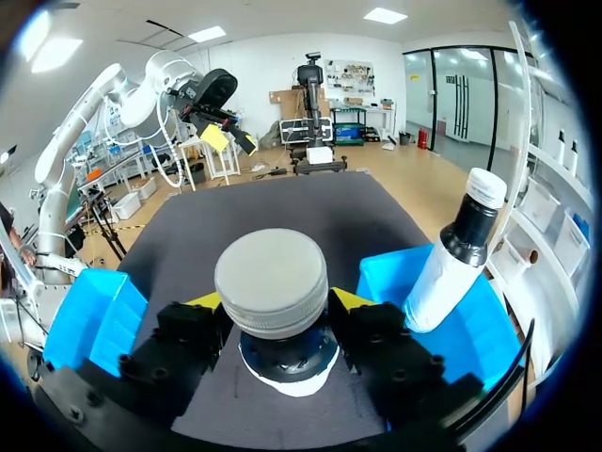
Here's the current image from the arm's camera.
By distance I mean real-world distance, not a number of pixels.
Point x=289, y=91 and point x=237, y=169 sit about 184.7 centimetres from each other.
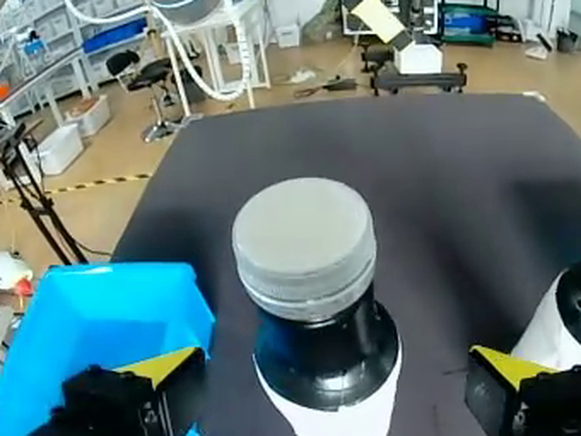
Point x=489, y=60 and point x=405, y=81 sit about 124.4 centimetres from each other.
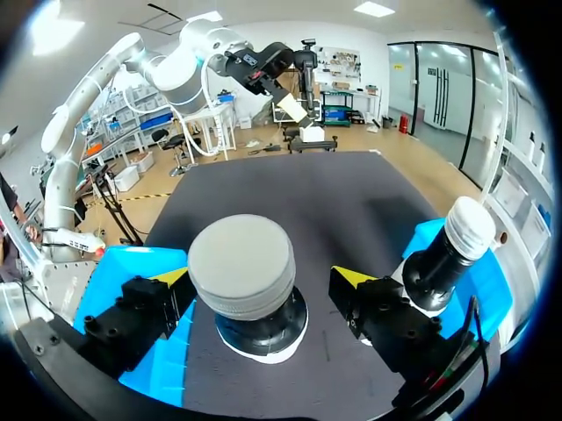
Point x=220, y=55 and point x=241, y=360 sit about 46.8 centimetres from each other.
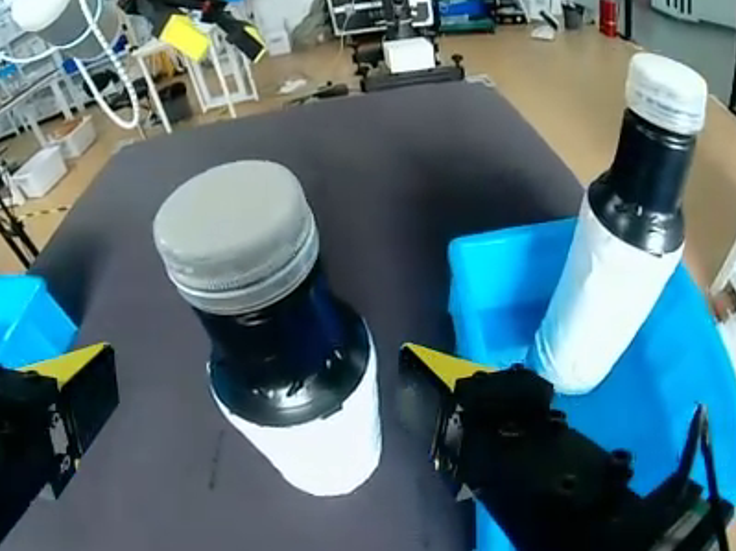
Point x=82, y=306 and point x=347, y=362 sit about 34.3 centimetres from each other.
